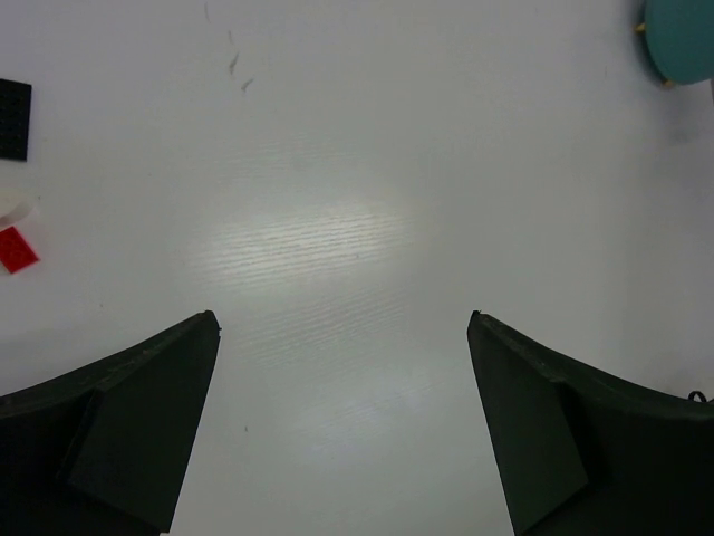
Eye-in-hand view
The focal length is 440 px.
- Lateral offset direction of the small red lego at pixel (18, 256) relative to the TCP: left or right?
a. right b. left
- b.
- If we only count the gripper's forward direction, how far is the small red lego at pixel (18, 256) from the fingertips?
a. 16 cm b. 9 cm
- b.
